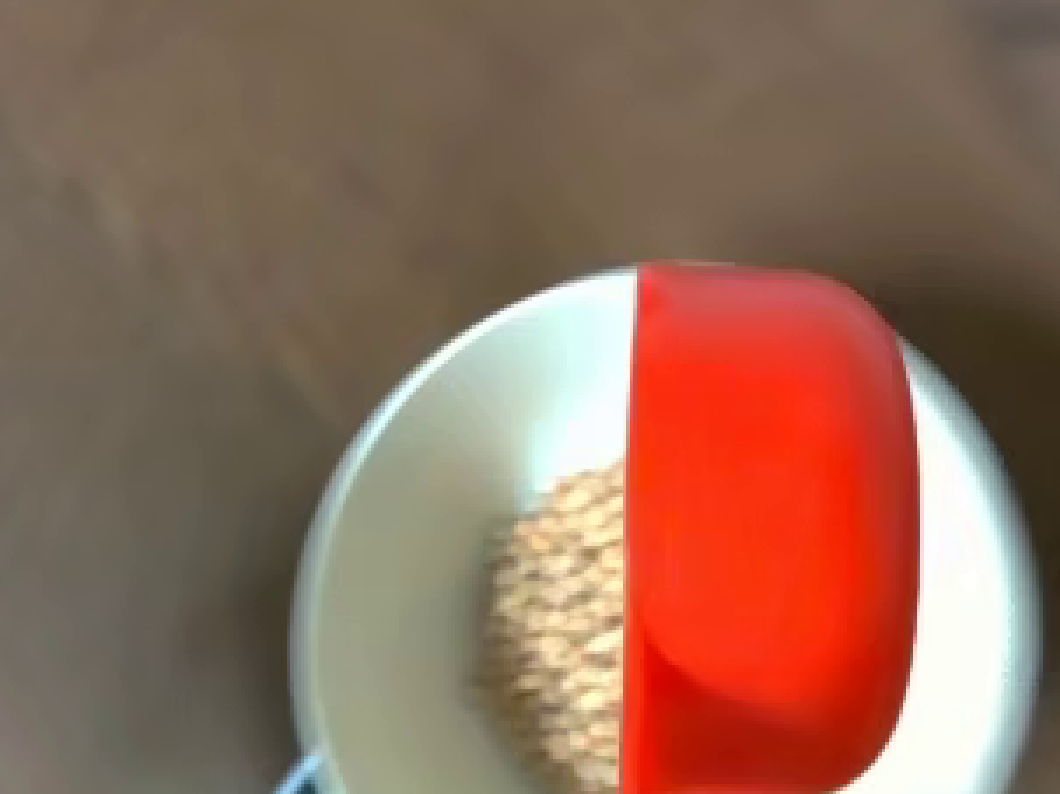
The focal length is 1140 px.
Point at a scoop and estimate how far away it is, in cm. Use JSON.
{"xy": [774, 442], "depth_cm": 9.8}
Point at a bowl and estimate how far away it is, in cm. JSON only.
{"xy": [502, 417], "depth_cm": 30.6}
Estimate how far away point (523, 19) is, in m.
0.411
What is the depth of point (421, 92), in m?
0.418
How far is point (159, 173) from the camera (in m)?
0.447
